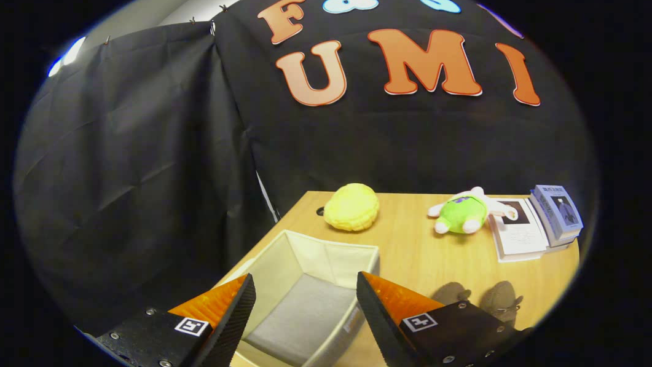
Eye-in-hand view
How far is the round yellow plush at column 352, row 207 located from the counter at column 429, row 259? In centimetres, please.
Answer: 25 centimetres
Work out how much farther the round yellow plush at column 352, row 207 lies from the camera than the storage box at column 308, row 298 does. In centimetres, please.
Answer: 18 centimetres
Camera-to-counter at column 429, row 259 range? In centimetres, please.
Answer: 41 centimetres
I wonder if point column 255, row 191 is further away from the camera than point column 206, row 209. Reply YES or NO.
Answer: YES
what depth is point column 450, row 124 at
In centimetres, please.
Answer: 58 centimetres
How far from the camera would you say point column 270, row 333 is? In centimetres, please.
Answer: 28 centimetres
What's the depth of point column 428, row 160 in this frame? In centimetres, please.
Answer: 68 centimetres
